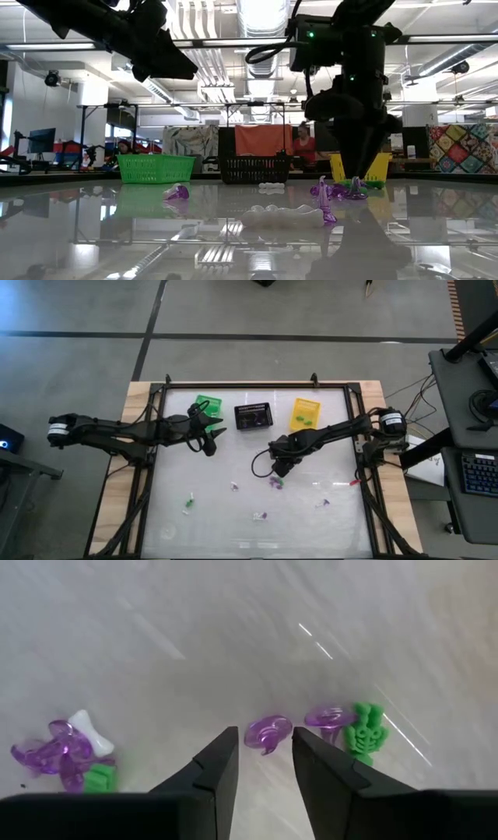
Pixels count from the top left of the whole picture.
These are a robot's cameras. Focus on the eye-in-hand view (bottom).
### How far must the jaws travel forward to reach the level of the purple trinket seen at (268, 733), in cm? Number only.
1.3

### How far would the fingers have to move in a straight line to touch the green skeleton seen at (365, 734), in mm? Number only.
43

